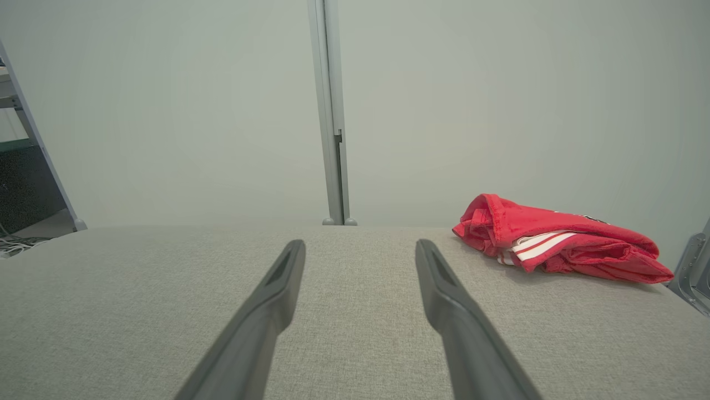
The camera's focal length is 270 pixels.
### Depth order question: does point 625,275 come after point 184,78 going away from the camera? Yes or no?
no

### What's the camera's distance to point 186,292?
32.1 centimetres

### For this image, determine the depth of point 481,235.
37.2 centimetres

